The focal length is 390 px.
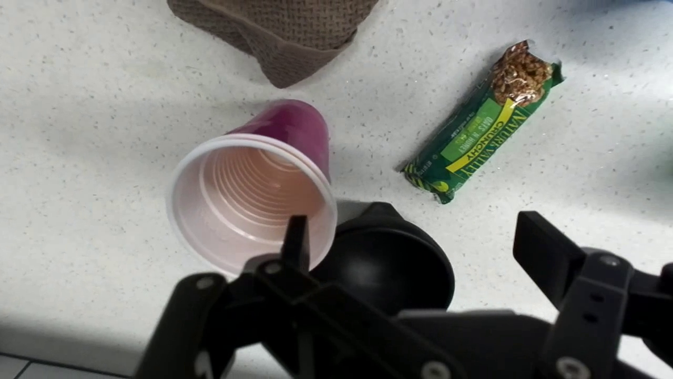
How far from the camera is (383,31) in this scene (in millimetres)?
277

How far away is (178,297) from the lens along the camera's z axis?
0.103m

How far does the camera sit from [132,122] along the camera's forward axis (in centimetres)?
32.9

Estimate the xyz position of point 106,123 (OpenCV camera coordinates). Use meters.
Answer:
(-0.200, -0.057, 0.332)

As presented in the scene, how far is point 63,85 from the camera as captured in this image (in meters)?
0.318

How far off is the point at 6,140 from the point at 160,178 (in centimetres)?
14.2

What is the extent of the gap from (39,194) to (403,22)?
0.373 m

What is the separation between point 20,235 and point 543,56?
51.6 cm

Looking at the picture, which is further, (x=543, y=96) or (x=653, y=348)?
(x=543, y=96)

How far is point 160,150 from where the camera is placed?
34.0cm

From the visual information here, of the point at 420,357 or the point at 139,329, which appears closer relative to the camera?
the point at 420,357

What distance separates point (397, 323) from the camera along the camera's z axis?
8.7 centimetres

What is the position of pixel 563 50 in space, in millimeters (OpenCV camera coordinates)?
(158, -98, 272)

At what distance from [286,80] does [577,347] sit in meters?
0.230

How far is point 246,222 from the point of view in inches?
9.64

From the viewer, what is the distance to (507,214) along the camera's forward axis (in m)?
0.340

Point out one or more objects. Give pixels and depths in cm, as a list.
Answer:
- green snack wrapper [480, 126]: 27.5 cm
- purple cup [252, 194]: 25.5 cm
- black bowl [387, 263]: 34.1 cm
- brown cloth [284, 33]: 23.9 cm

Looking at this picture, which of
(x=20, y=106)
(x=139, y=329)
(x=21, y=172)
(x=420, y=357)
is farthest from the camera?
(x=139, y=329)
